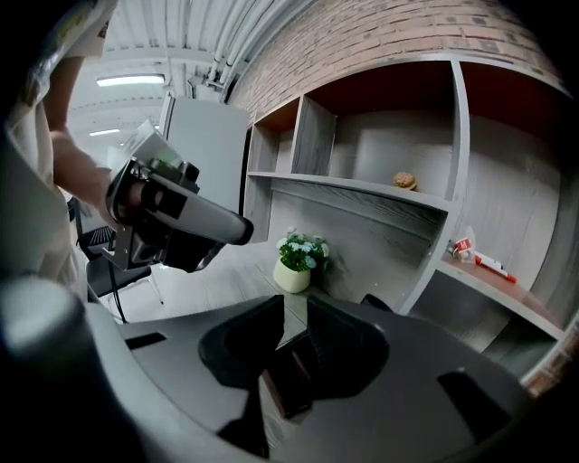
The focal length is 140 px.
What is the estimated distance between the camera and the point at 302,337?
180 mm

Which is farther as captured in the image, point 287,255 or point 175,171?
point 287,255

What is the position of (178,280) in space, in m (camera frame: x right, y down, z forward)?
(-0.360, 0.159, 0.343)

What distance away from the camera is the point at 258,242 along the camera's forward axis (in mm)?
687

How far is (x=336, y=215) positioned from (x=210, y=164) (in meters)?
0.825

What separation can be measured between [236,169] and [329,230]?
0.784m

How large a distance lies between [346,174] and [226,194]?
0.803 m

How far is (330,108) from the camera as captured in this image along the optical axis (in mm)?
290

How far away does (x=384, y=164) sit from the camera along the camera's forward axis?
255 mm

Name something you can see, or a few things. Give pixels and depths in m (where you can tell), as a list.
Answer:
- tube [489, 262]
- flower pot [294, 267]: 0.393 m

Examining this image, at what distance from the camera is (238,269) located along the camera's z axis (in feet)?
1.524

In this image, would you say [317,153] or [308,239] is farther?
[308,239]

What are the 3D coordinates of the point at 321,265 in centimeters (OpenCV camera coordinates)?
(8.6, 10.7, 40.5)

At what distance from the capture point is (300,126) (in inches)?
10.81

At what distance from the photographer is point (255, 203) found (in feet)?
1.985

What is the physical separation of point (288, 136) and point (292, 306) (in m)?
0.627

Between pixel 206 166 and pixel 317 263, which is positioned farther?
pixel 206 166

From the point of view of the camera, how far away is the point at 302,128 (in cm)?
28.0
